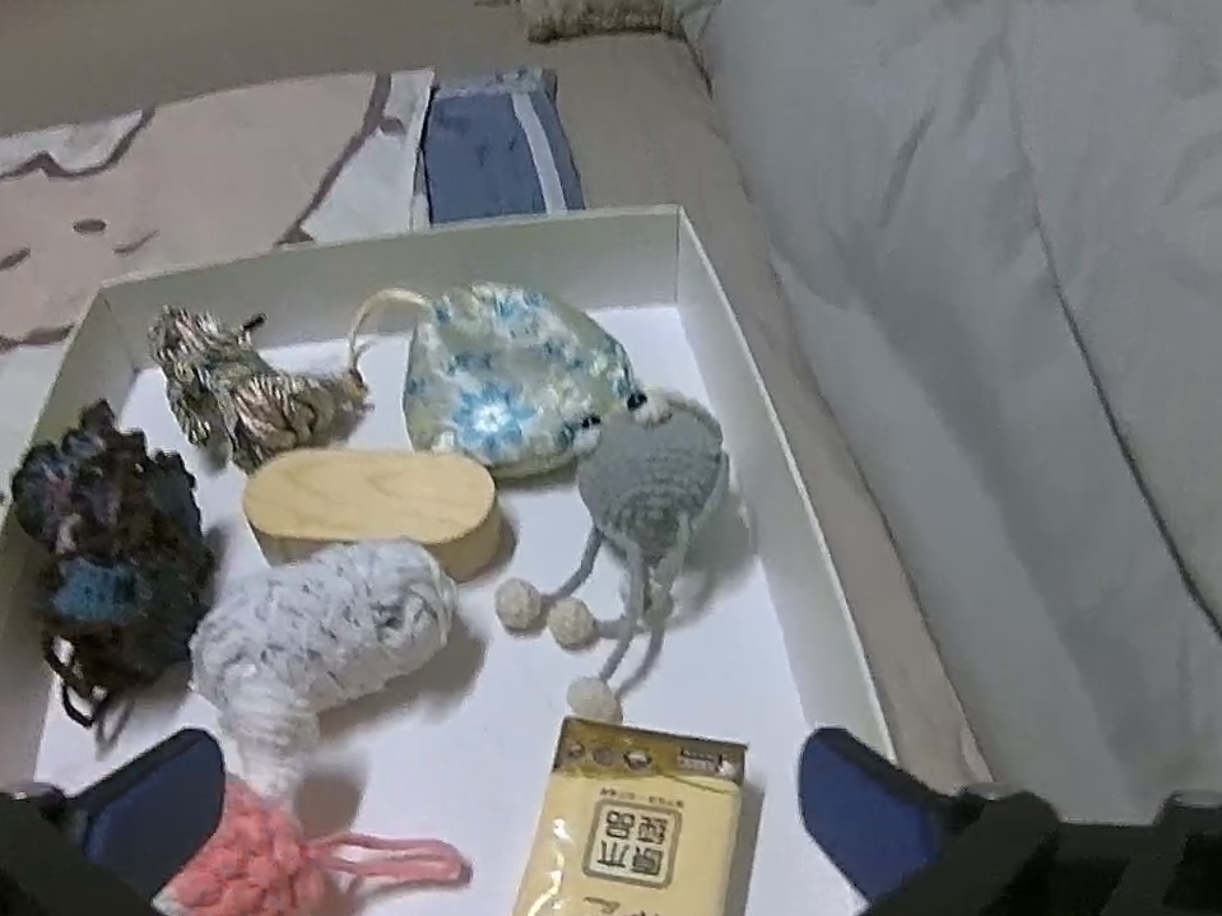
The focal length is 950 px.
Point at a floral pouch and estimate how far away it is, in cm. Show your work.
Location: (512, 391)
Opposite edges: (406, 379), (643, 385)
Apparent size = sqrt((643 - 406)^2 + (385 - 379)^2) = 237 px
Actual size: about 9.1 cm
Distance from the camera = focal length * actual size / apparent size = 950 * 9.1 / 237 = 36.5 cm
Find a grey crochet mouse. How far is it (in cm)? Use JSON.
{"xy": [653, 487], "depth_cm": 29.9}
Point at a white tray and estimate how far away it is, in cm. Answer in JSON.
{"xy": [795, 516], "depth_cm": 28.9}
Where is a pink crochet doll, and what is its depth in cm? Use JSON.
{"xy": [258, 875], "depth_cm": 21.7}
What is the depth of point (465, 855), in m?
0.260
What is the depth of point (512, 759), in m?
0.280
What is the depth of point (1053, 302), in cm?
29.8
